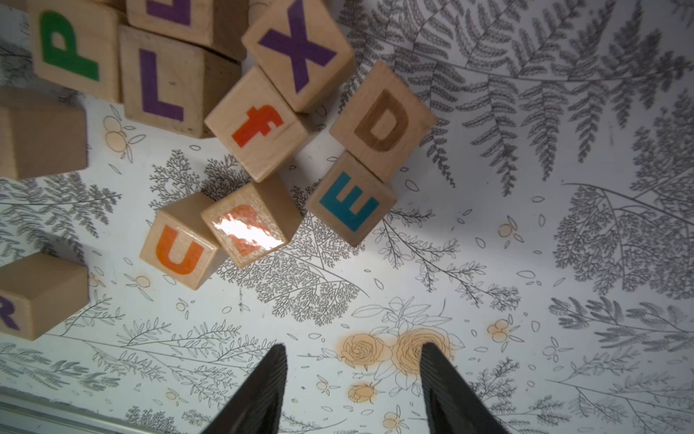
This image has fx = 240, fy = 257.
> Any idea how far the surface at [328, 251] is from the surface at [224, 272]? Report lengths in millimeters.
66mm
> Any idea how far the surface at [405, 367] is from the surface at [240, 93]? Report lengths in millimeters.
180mm
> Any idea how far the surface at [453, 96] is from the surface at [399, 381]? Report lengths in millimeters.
174mm
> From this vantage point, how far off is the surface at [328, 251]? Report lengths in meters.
0.143m
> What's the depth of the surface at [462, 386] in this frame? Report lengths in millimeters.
73mm
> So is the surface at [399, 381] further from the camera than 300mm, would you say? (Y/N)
N
